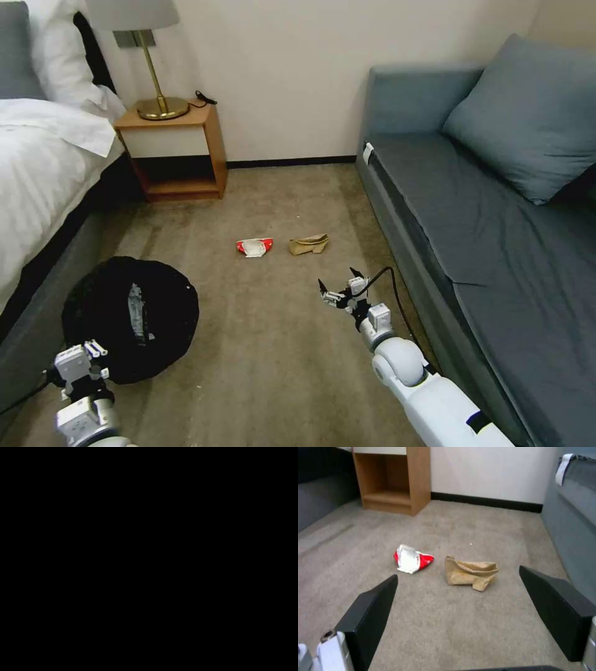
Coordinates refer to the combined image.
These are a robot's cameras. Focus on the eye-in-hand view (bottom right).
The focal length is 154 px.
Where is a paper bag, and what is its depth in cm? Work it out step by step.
Pixel: (470, 573)
Edges: (444, 570), (494, 578)
Size in the image = sqrt((494 - 444)^2 + (578 - 570)^2) = 51 px
True size ≈ 17.0 cm
Distance from the camera = focal length * true size / size in the image = 154 * 17.0 / 51 = 51.3 cm
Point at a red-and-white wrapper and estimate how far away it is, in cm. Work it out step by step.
Pixel: (411, 559)
Edges: (394, 554), (426, 567)
Size in the image = sqrt((426 - 394)^2 + (567 - 554)^2) = 35 px
True size ≈ 13.5 cm
Distance from the camera = focal length * true size / size in the image = 154 * 13.5 / 35 = 59.4 cm
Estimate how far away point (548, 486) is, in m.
0.945
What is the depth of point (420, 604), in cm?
47.6
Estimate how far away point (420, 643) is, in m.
0.386
